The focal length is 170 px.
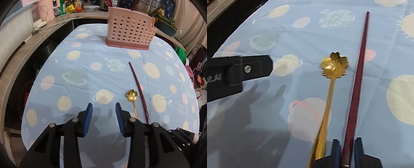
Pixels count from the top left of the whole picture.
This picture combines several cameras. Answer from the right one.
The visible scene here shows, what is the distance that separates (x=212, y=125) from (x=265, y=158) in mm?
106

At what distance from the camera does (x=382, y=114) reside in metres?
0.128

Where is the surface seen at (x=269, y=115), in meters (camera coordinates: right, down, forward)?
(-0.043, 0.031, 0.169)

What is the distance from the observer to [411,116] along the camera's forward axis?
117 mm

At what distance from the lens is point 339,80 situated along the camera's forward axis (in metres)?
0.165

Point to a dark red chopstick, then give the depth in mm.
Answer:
(359, 80), 153 mm

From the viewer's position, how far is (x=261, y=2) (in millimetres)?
577

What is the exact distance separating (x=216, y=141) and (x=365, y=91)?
0.179 m

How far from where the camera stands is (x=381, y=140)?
0.380 feet

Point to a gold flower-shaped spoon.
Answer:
(333,71)

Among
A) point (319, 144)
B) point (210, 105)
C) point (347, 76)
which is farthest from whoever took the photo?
point (210, 105)

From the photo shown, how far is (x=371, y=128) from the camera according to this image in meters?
0.125

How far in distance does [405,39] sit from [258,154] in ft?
0.642

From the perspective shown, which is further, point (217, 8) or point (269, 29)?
point (217, 8)

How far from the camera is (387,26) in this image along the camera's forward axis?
18.9 centimetres

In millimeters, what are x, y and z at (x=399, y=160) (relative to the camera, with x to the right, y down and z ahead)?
(62, 55, 101)

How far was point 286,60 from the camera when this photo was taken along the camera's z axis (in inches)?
8.31

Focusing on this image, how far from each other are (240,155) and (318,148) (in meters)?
0.086

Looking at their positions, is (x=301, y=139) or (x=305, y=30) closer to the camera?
(x=301, y=139)
